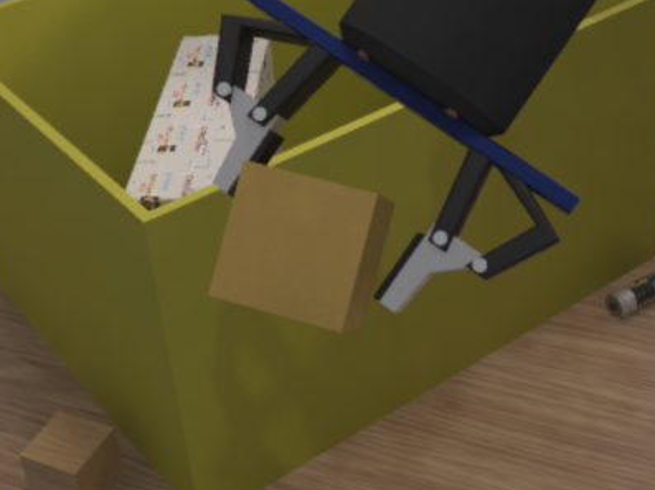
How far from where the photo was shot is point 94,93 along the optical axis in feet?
2.812

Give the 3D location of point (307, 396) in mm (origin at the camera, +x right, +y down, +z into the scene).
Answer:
(-12, 91, 697)

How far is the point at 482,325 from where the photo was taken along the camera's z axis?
2.542ft

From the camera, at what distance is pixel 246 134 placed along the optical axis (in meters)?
0.384

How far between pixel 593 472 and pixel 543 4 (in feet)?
1.384

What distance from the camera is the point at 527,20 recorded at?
351 mm

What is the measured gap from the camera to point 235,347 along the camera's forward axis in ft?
2.099

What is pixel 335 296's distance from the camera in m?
0.362

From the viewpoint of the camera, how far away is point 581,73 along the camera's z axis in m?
0.717

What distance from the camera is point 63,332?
2.564 ft

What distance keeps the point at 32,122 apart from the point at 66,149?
4.0 cm

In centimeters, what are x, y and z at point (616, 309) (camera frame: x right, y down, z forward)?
(20.0, 4.5, 81.1)

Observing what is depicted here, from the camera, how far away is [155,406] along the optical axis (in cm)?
67.1

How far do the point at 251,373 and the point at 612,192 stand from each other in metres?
0.297

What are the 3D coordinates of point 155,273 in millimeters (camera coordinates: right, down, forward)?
(-86, 14, 581)
